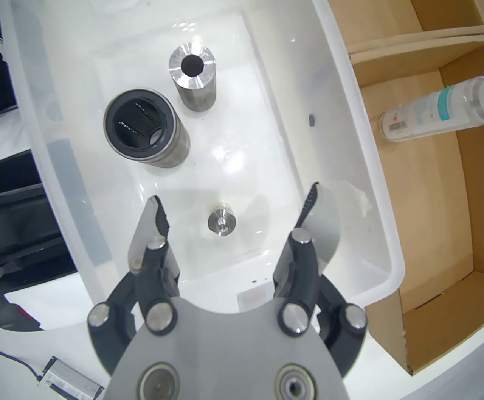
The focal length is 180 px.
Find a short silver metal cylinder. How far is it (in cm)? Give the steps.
Pixel: (192, 66)
Endpoints: (171, 77), (215, 76)
Size in the image = √((215 - 171)² + (77 - 76)²) = 44 px
Physical size ≈ 3.5 cm
Distance from the camera = focal length × physical size / size in the image = 180 × 3.5 / 44 = 14.3 cm
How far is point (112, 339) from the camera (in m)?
0.061
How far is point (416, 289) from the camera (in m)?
0.228
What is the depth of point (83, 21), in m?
0.146
